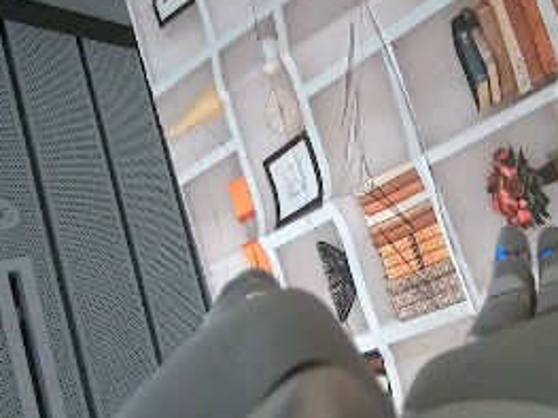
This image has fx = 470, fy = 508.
(1) Let me know the depth of the spot at (204, 39).
Solution: Roughly 867 mm.
(2) Please identify which of the spot at (24, 363) and the spot at (395, 346) is nearest the camera.
Solution: That would be the spot at (395, 346).
(3) Distance between the spot at (73, 342) and the spot at (436, 321) please
Solution: roughly 1111 mm
(4) How far is the spot at (134, 251) from me, looking through this camera?
Solution: The spot at (134, 251) sits about 1632 mm away.
